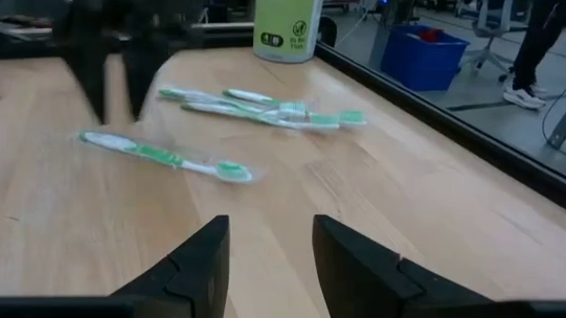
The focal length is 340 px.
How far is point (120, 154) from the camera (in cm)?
32.0
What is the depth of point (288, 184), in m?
0.30
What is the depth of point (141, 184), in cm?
28.5
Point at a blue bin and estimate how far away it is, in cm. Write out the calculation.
Position in the image: (421, 63)
Edges: (386, 45), (456, 71)
Span in the image = sqrt((456 - 386)^2 + (71 - 45)^2) = 75 px
Real span ≈ 55.6 cm
Depth = focal length * real span / span in the image = 340 * 55.6 / 75 = 252.1 cm
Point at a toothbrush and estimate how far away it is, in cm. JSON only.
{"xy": [232, 173], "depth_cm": 30.5}
